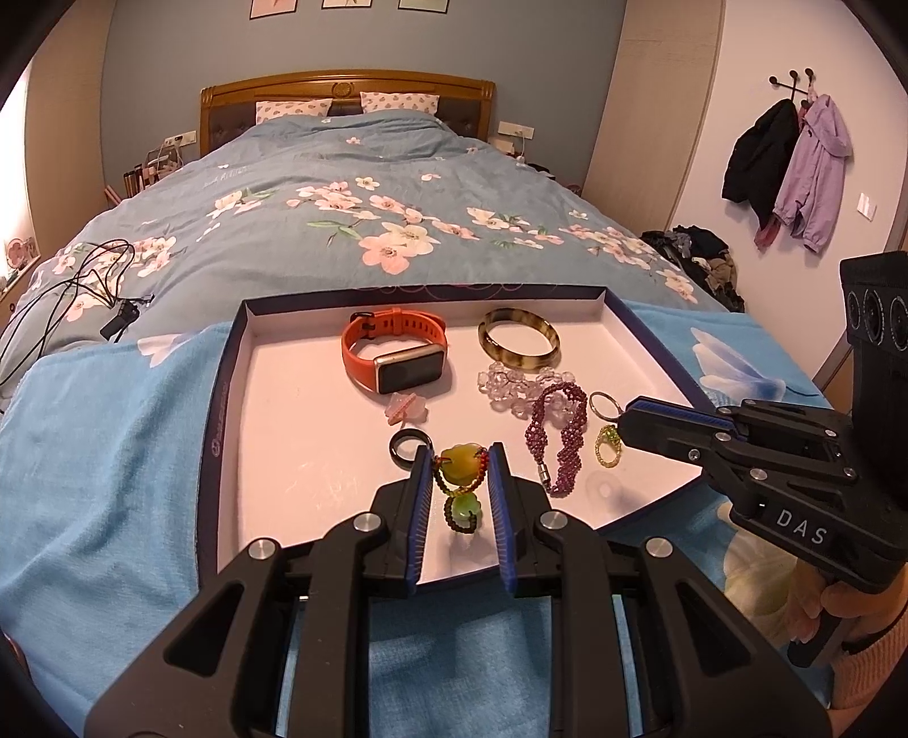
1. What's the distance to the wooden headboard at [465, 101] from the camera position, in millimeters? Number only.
1635
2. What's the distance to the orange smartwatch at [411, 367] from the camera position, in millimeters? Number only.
196
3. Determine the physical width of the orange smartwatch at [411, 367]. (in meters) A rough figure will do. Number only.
0.06
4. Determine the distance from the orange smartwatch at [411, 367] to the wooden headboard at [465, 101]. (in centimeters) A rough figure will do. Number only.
213
